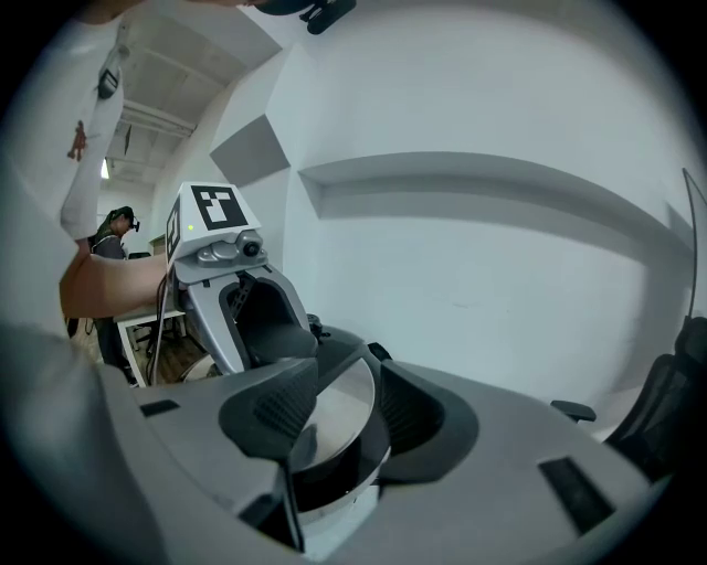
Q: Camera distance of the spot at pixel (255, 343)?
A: approx. 12.2 cm
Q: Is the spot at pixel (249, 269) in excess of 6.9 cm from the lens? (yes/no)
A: yes
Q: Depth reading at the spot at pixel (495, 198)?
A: approx. 42.3 cm
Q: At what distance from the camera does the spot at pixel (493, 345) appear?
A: approx. 46.0 cm
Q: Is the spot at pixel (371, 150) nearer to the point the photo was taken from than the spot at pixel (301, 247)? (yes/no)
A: yes
